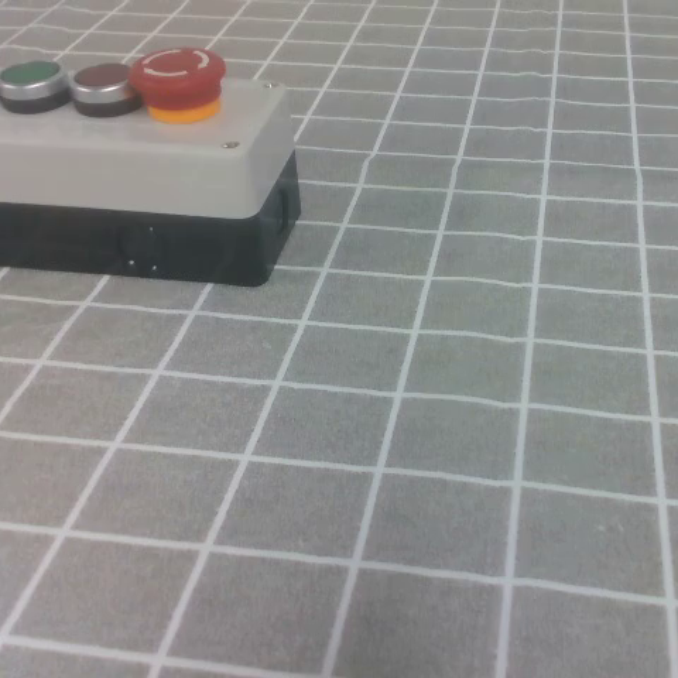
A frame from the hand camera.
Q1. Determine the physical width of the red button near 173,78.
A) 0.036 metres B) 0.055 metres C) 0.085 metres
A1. A

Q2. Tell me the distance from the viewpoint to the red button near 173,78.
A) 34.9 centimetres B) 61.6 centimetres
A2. A

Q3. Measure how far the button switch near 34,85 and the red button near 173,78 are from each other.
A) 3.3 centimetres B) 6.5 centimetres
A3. B

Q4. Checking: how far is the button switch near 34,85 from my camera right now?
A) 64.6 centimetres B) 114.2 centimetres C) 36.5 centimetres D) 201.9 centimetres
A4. C

